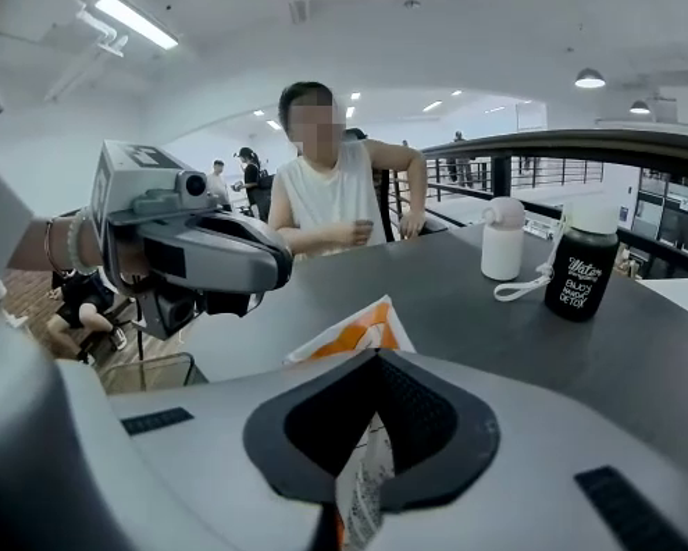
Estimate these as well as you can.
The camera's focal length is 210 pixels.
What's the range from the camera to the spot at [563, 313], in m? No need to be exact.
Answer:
0.19 m
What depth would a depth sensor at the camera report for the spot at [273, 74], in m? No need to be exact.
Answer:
2.39 m
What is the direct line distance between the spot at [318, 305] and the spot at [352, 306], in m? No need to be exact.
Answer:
0.06 m
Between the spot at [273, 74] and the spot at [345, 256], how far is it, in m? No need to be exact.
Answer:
3.71 m
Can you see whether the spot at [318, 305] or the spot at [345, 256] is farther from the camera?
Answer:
The spot at [345, 256]
